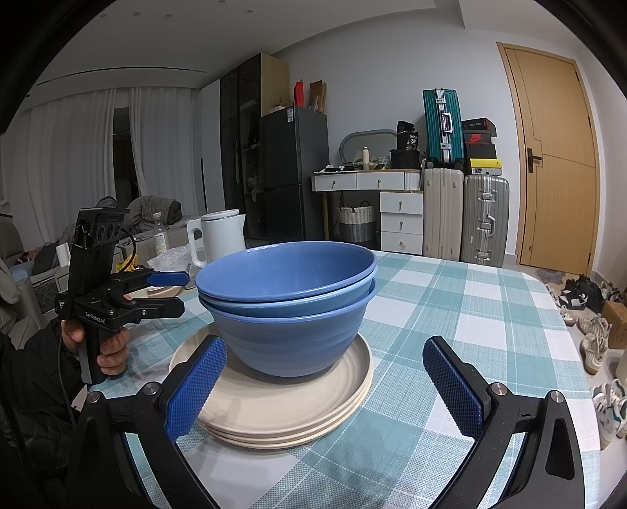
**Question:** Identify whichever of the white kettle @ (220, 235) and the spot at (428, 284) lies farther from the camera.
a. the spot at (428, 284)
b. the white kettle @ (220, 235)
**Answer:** b

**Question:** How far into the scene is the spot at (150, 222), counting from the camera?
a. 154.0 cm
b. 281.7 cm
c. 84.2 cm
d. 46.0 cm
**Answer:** a

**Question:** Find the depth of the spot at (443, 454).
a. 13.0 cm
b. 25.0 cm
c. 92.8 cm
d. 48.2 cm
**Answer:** a

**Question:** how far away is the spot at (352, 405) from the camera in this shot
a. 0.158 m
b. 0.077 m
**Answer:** a

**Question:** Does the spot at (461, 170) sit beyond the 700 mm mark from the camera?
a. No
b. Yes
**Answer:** b

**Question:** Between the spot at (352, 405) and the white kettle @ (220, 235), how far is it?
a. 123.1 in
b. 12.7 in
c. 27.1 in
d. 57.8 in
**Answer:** c

